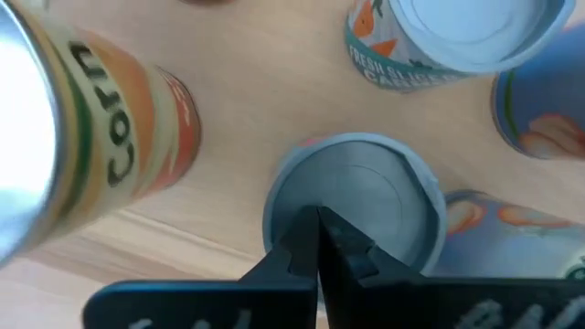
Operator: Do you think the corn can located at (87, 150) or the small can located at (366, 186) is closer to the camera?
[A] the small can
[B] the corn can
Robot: [B] the corn can
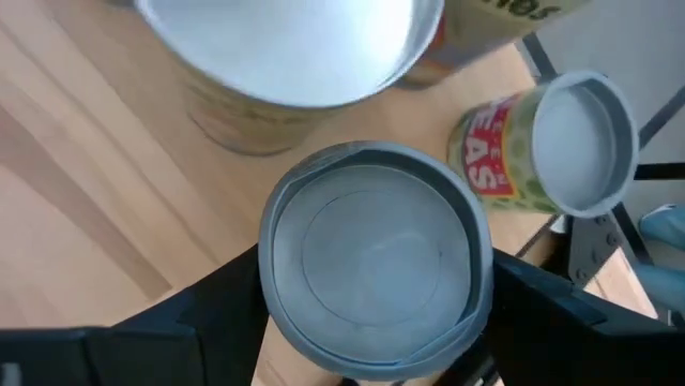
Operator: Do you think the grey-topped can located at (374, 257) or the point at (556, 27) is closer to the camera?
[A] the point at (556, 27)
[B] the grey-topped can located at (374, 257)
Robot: [B] the grey-topped can located at (374, 257)
